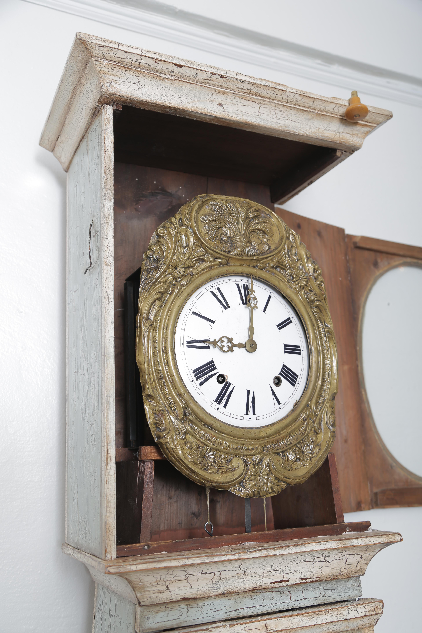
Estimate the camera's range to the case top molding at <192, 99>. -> 1.17 metres
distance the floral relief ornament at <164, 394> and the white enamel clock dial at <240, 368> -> 0.13 metres
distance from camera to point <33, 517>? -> 1.25 metres
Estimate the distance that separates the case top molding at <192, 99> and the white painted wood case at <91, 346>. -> 0.36 metres
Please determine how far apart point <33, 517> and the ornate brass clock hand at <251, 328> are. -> 0.41 metres
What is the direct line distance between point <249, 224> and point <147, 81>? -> 0.26 metres
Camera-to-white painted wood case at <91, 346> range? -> 1.14 metres
